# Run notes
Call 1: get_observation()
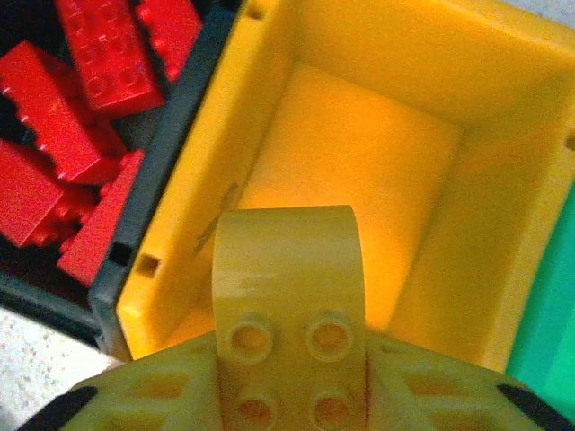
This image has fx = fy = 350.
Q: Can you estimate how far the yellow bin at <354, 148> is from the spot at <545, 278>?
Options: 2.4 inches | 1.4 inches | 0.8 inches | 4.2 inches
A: 4.2 inches
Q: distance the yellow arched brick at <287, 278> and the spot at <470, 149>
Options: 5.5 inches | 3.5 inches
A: 5.5 inches
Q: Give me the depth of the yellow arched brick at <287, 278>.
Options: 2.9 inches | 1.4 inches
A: 2.9 inches
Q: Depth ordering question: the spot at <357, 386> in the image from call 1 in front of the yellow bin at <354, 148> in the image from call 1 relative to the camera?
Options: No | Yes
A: Yes
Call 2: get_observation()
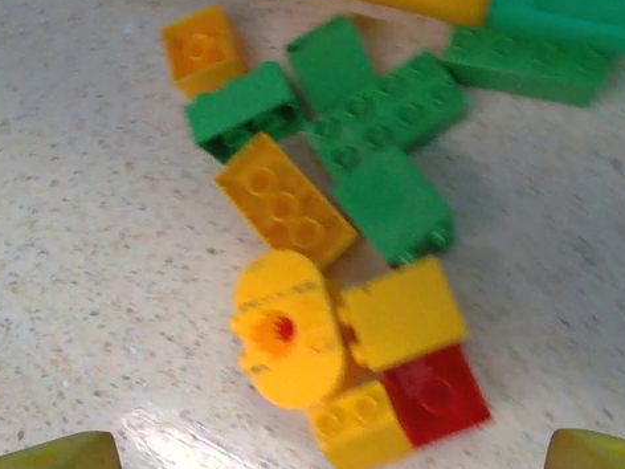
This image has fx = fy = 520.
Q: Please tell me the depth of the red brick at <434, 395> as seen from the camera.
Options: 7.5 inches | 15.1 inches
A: 7.5 inches
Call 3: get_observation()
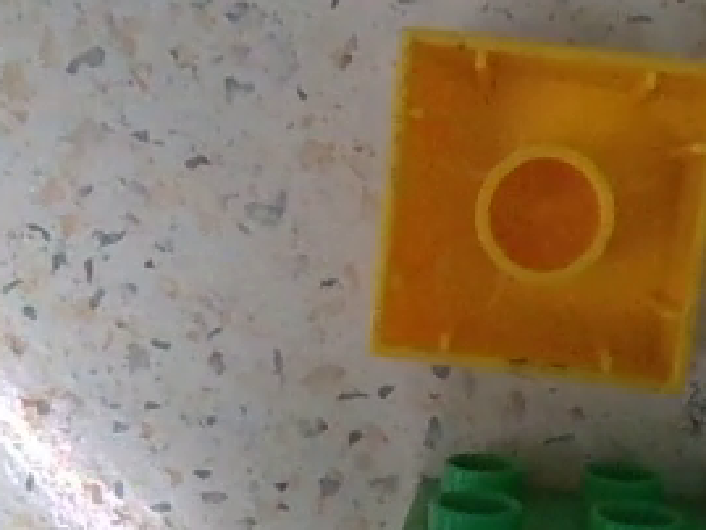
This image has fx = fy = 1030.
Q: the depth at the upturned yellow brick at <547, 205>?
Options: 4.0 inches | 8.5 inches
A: 4.0 inches
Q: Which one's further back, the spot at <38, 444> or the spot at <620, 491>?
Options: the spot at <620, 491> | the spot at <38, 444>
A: the spot at <38, 444>
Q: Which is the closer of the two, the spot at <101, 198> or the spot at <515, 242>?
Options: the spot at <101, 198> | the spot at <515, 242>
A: the spot at <515, 242>
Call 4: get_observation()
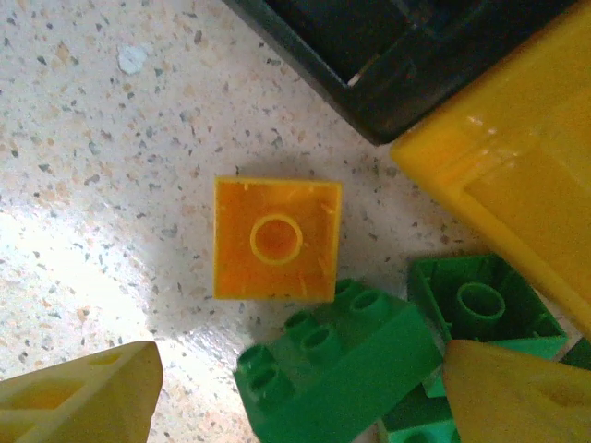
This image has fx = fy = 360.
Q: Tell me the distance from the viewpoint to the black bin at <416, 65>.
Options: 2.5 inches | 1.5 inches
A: 2.5 inches
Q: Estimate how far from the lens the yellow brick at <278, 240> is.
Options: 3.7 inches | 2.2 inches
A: 3.7 inches
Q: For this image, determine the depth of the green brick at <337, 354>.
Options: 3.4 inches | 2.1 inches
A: 3.4 inches
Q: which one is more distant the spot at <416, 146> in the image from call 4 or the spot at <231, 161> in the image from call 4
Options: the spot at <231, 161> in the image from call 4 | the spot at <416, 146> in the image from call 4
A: the spot at <231, 161> in the image from call 4
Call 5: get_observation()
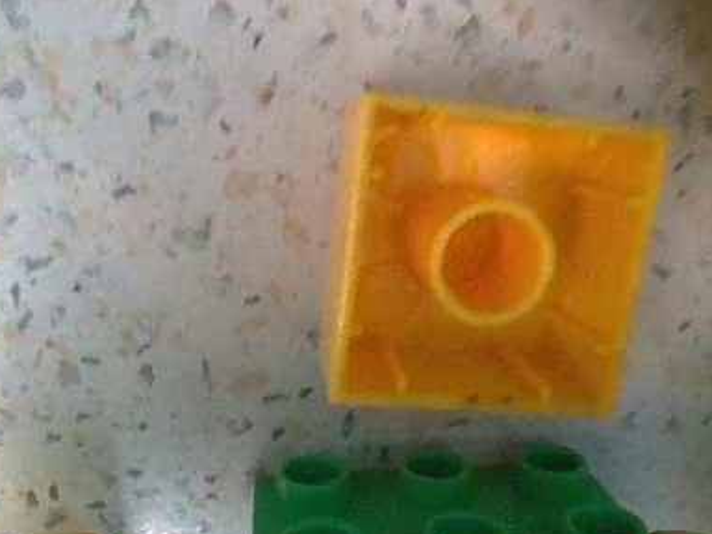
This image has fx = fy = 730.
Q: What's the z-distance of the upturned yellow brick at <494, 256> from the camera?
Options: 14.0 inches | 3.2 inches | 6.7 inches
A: 3.2 inches
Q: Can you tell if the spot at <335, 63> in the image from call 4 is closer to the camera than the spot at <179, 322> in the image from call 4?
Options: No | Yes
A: Yes
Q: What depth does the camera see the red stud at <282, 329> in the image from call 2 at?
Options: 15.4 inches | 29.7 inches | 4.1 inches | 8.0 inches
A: 8.0 inches
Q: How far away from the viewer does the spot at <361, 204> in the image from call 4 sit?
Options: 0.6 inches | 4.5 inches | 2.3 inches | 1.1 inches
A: 4.5 inches
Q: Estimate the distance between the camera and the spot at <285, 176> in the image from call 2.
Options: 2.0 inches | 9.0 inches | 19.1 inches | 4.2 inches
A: 9.0 inches
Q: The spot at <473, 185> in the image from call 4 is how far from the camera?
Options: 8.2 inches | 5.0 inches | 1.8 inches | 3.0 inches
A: 3.0 inches
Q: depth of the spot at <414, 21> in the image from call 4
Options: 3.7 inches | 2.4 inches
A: 2.4 inches
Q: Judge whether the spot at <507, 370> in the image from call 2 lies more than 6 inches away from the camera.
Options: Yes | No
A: Yes
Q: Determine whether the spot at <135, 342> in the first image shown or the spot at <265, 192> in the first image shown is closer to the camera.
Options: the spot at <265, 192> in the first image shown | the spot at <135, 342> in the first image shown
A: the spot at <135, 342> in the first image shown
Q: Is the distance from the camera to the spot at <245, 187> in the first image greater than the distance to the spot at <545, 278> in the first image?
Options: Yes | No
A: Yes
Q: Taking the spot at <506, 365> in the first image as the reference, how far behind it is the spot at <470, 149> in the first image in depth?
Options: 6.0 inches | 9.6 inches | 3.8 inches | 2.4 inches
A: 2.4 inches
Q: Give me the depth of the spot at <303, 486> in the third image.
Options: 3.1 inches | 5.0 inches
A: 5.0 inches
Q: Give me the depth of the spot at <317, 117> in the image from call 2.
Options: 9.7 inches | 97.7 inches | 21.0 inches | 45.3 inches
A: 9.7 inches
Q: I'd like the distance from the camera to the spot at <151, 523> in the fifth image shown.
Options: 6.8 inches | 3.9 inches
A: 3.9 inches
